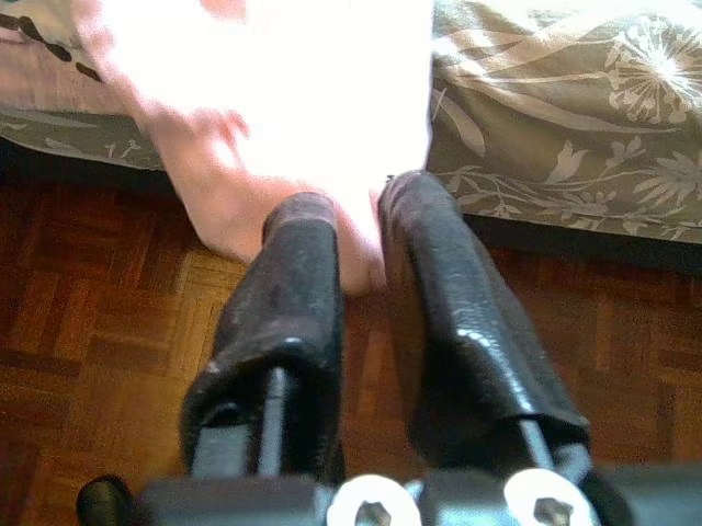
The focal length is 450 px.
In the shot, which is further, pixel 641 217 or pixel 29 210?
pixel 29 210

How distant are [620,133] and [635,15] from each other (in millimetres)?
89

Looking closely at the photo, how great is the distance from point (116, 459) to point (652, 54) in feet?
2.741

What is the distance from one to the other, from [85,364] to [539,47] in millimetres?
759

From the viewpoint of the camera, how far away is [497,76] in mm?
345

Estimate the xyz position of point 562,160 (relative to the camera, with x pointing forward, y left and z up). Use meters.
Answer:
(0.408, -0.202, 0.094)

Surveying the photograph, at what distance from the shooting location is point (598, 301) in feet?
2.573

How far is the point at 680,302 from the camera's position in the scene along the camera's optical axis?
791mm

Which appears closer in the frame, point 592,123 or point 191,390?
point 191,390

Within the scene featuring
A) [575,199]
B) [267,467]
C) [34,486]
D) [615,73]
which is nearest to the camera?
[267,467]

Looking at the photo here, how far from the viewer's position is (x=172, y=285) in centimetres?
73.3

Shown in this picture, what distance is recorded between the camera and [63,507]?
0.666 m

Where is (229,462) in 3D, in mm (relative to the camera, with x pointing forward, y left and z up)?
(66, 18, -31)

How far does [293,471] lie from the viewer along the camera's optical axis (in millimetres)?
72

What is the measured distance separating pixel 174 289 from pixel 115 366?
0.151m

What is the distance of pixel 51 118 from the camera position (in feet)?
1.442

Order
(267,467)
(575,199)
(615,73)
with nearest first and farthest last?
(267,467) → (615,73) → (575,199)

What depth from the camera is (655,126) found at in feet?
1.192

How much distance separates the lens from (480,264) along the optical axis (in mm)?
70

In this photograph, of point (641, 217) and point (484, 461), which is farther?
point (641, 217)

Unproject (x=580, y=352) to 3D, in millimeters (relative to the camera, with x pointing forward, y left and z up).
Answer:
(756, -406, -162)

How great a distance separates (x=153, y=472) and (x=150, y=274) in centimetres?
31.5
